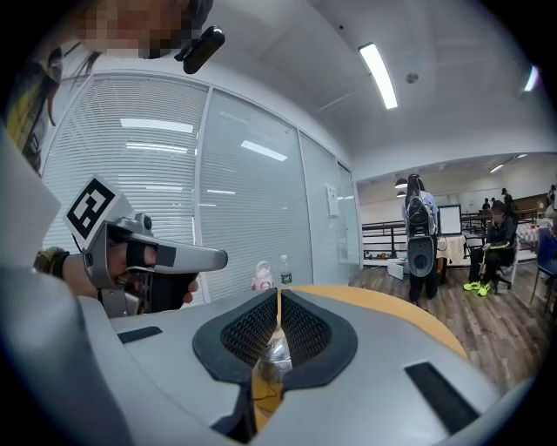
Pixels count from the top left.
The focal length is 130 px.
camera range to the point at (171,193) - 2 feet.
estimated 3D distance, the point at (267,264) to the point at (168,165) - 3 feet.
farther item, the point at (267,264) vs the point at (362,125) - The point at (362,125).
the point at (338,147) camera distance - 8 feet.
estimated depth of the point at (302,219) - 4 feet.
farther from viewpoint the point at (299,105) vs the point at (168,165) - The point at (299,105).
